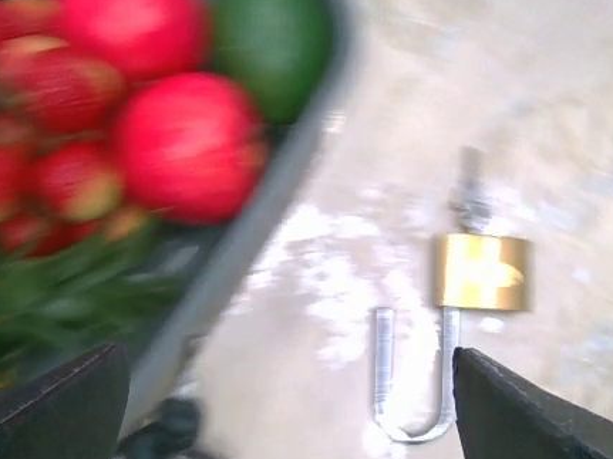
Give me the depth of point (320,27). [inches] Leave out the unit. Answer: 12.2
What's the distance between point (347,14) and point (218,296), in inches? Leave out the unit. Answer: 6.8
Which is nearer in depth, point (541,107) or point (236,67)? Answer: point (236,67)
Let me know the depth of point (383,297). [inches] Leave out the unit. Answer: 13.2
I need to know if point (218,296) is closer than 31 in to the camera. Answer: yes
Give me the range from the camera to point (344,391). [inches] Leave out the unit. Answer: 12.6
Give me the depth of point (347,14). [inches] Leave out the unit. Answer: 11.9
